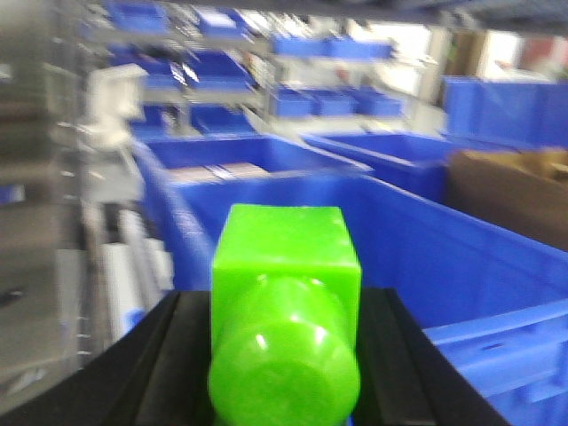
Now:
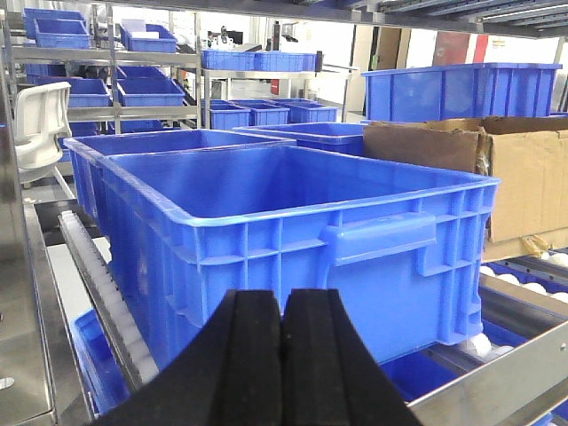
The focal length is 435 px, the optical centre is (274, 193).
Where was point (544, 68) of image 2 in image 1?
out of view
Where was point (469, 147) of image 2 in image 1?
out of view
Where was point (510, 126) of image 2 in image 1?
out of view
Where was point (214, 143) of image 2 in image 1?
[281, 154]
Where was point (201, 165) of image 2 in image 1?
[268, 194]
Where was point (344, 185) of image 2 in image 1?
[426, 237]
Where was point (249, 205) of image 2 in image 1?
hidden
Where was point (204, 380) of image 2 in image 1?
on the gripper
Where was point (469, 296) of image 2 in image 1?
out of view
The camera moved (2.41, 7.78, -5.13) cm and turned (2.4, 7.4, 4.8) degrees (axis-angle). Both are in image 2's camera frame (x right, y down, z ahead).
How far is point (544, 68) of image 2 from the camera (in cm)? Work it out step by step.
Match in image 1: out of view, so can't triangulate
Depth by eye ≈ 107.4 cm
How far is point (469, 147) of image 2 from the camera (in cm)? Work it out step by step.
Match in image 1: out of view, so can't triangulate
Depth by eye ≈ 59.8 cm
